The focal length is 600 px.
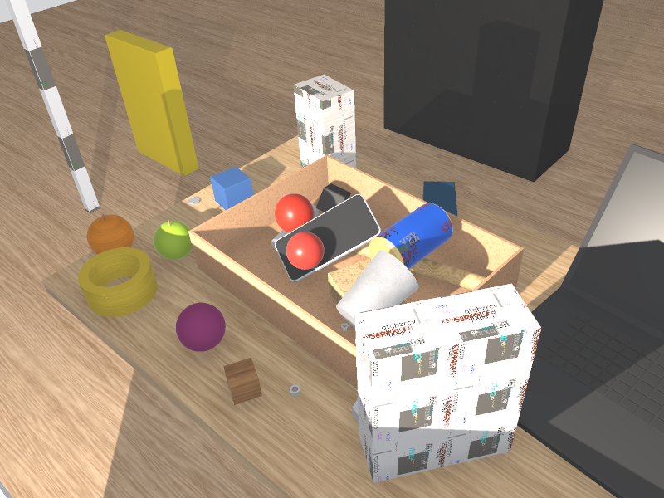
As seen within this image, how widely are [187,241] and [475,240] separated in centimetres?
45.2

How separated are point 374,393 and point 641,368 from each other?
0.399 metres

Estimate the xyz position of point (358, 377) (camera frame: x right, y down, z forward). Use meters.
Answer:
(0.028, 0.135, 0.633)

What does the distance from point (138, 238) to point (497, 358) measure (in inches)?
27.14

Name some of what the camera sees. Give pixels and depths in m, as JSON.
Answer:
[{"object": "can", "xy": [414, 235], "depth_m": 0.847}, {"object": "ball", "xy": [305, 250], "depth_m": 0.870}, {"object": "cube", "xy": [231, 187], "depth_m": 1.055}]

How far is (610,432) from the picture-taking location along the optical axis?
0.690 metres

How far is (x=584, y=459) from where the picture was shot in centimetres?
66.7

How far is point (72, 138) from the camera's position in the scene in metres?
2.389

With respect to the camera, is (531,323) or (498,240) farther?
(498,240)

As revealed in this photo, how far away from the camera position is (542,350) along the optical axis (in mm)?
787

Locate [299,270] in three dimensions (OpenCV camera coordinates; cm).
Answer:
(-5.1, 3.3, 92.4)

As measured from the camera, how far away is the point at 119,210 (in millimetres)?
2600

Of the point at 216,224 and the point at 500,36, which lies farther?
the point at 500,36

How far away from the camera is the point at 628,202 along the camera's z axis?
2.669 ft

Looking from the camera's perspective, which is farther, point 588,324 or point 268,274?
point 268,274

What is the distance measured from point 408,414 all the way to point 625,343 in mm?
365

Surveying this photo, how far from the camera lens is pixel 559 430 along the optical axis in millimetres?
696

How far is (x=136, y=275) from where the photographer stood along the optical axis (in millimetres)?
889
